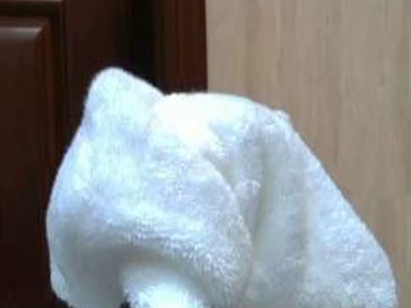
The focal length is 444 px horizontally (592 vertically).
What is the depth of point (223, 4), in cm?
70.1
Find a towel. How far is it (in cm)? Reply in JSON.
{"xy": [212, 222], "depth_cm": 19.2}
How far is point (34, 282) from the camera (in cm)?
72.2
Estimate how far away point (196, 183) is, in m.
0.20
